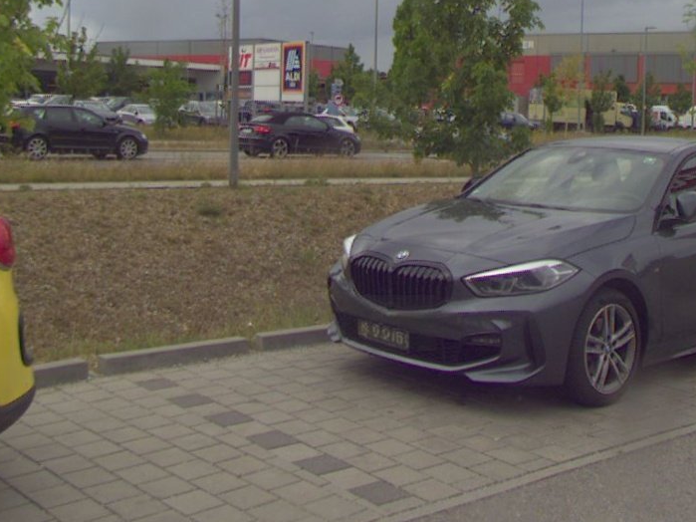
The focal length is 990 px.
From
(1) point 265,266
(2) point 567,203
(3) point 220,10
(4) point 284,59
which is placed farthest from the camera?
(4) point 284,59

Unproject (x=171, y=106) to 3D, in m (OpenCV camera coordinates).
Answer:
(-7.44, -6.27, 41.17)

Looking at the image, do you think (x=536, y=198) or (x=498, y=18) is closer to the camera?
(x=536, y=198)

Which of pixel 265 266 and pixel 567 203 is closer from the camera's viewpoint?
pixel 567 203

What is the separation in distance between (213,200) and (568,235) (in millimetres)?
10739

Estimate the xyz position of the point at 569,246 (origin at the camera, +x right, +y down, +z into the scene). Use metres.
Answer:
(1.19, -0.08, 5.34)

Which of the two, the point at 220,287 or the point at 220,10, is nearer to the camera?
the point at 220,287

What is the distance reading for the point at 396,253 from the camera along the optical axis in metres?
5.65

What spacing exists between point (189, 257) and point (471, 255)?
9.34 m

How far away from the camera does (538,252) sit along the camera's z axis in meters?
5.27

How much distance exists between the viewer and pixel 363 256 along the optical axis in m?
5.85

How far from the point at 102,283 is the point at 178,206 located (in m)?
2.51

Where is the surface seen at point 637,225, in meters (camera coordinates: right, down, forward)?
(1.67, -0.20, 5.74)

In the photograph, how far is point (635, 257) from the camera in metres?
5.57

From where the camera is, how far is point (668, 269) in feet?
19.3

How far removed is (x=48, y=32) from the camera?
32.7 ft

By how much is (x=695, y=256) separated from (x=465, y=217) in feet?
4.66

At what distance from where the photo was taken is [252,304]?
13696mm

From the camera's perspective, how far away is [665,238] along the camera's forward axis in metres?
5.77

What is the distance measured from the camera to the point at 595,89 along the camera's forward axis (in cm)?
7017

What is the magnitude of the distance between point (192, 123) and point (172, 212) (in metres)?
35.7

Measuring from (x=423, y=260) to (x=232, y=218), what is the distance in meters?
10.2

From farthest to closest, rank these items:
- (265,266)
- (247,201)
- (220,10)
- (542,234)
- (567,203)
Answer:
(220,10) → (247,201) → (265,266) → (567,203) → (542,234)
